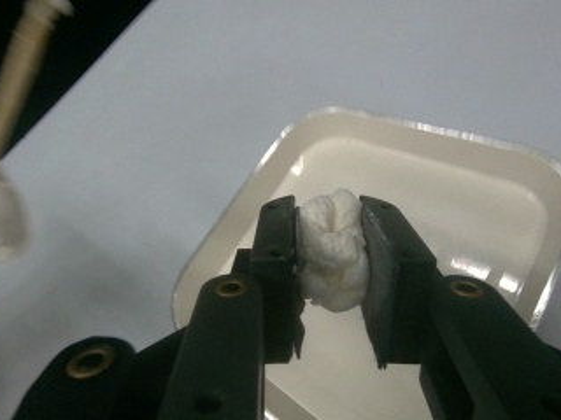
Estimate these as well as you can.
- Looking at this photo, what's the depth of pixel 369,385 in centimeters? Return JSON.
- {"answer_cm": 16}
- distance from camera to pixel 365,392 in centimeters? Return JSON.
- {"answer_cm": 15}
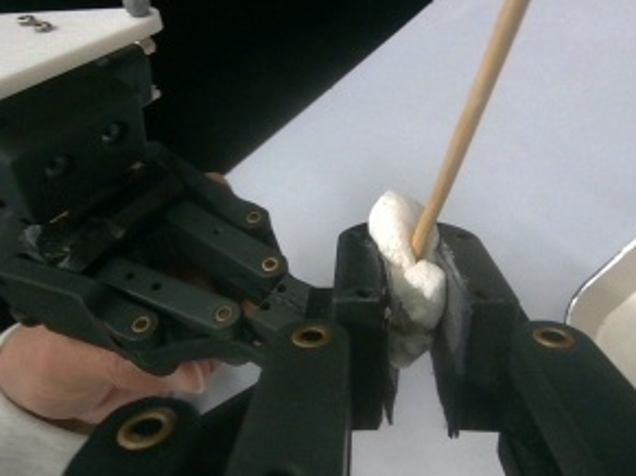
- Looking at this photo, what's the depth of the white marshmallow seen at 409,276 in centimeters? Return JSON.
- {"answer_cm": 9}
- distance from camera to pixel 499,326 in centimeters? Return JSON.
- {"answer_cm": 7}
